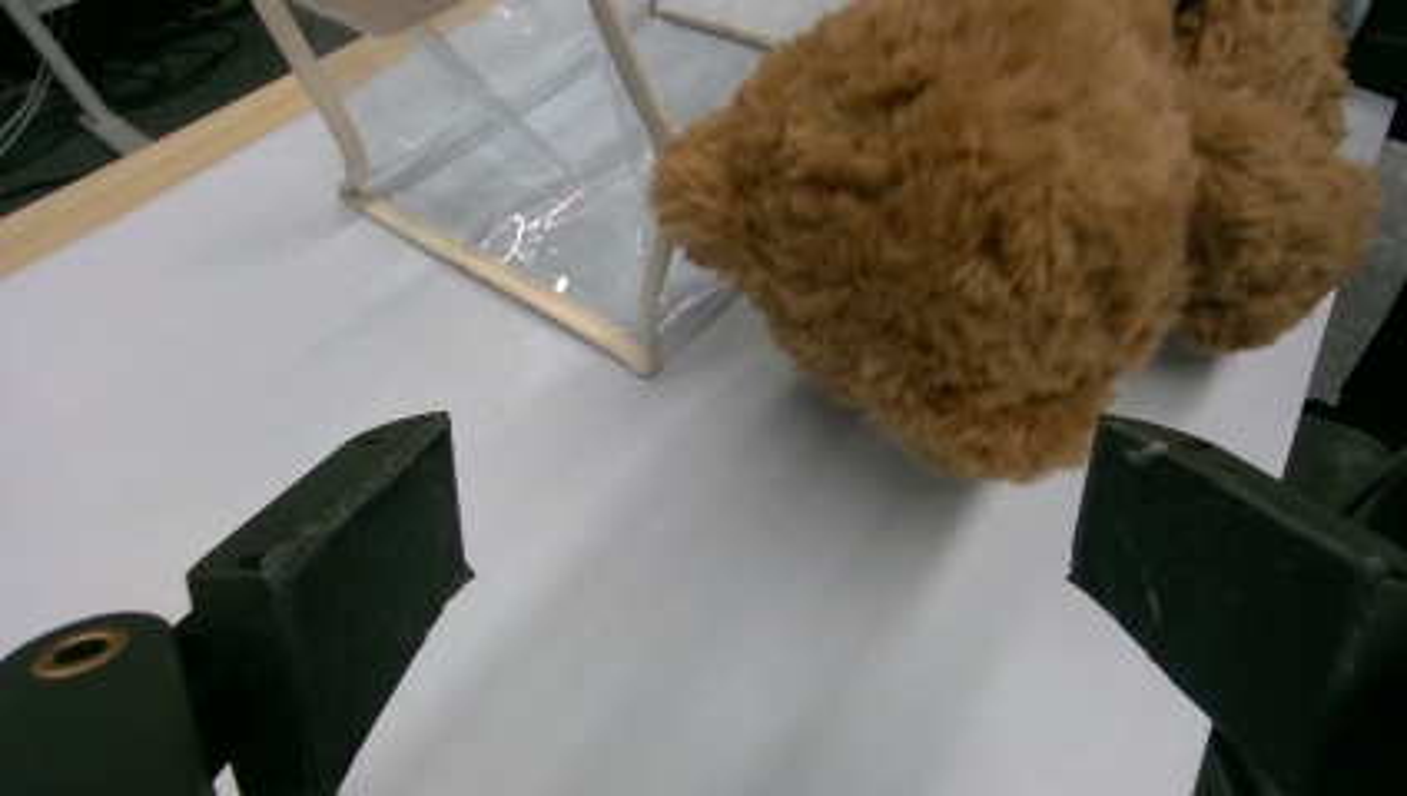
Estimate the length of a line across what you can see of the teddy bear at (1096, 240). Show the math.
True size ~ 22.4 cm
Edge pixels: (678, 240), (1365, 240)
Size in pixels = 1365 - 678 = 687 px
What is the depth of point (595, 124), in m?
0.398
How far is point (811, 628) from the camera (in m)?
0.231
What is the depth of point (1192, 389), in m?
0.280
